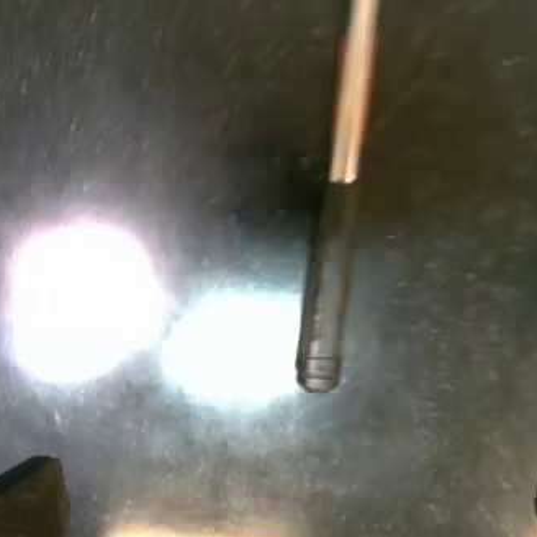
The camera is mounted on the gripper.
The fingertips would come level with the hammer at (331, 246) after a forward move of 0.12 m.
